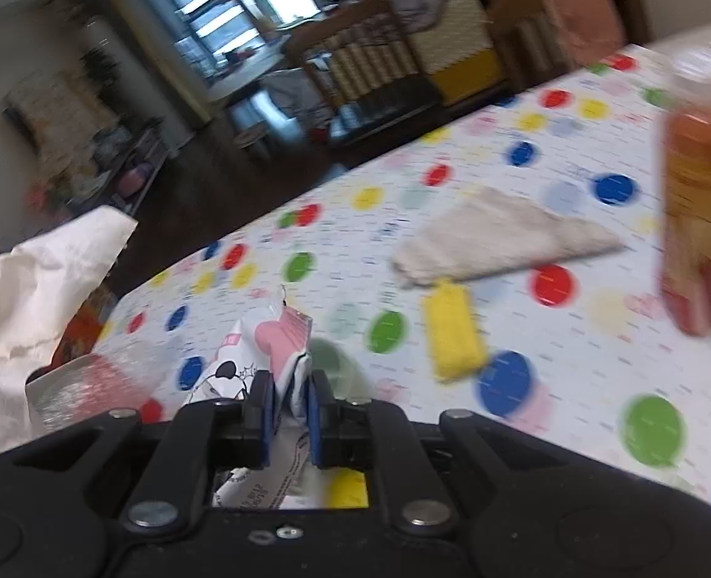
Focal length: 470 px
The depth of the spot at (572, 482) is 6.8 centimeters.
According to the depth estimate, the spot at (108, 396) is 41.3 centimeters from the camera.
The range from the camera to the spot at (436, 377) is 35.5 centimeters.
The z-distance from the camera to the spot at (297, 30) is 375.9 centimeters.
